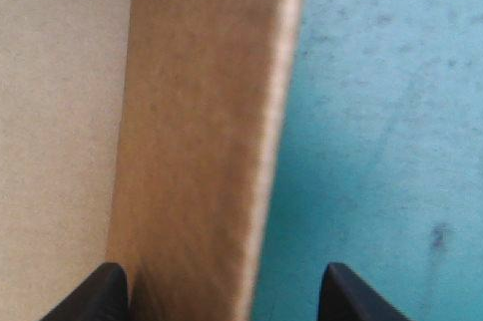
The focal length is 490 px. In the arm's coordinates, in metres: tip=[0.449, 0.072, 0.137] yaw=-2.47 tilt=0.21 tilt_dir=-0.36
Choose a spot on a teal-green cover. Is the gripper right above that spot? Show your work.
Teal-green cover: at (395, 152)
Spot straight below the gripper: (220, 298)
Error right in the picture ≈ 0.053 m
Error up in the picture ≈ 0.030 m
Picture right, in the arm's axes = (cos(yaw), sin(yaw)) = (cos(-2.47), sin(-2.47)) = (-0.783, -0.622)
Picture up, in the arm's axes = (-sin(yaw), cos(yaw)) = (0.622, -0.783)
Move = error right · picture right + error up · picture up = 0.053 · (-0.783, -0.622) + 0.030 · (0.622, -0.783) = (-0.023, -0.056) m
New position = tip + move = (0.449, 0.072) + (-0.023, -0.056) = (0.426, 0.016) m
Distance to move = √((-0.023)² + (-0.056)²) = 0.061 m
Lined up (within 0.02 m)? 0.061 ≥ 0.02, so no
